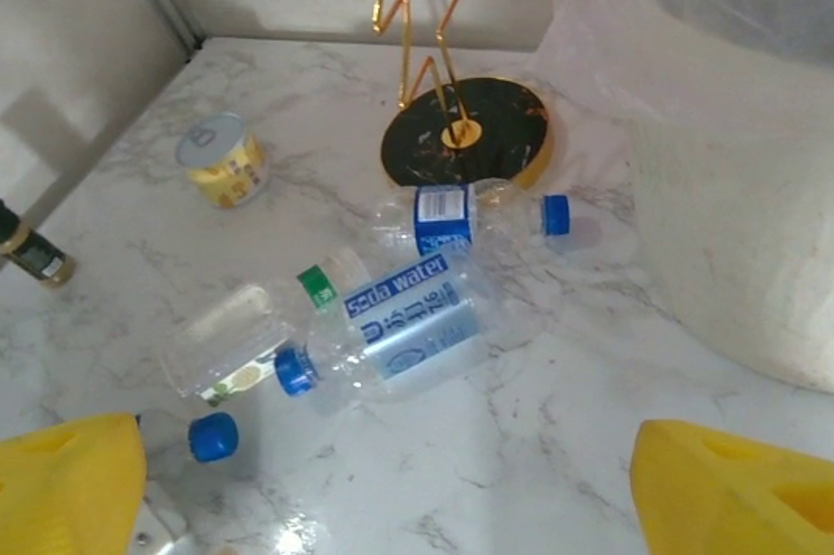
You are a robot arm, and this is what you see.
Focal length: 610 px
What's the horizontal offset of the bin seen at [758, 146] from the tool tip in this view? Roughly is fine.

Right 14 cm

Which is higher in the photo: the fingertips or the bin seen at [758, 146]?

The bin seen at [758, 146]

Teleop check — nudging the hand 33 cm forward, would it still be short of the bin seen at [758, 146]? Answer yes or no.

No

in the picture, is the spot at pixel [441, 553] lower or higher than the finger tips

Lower

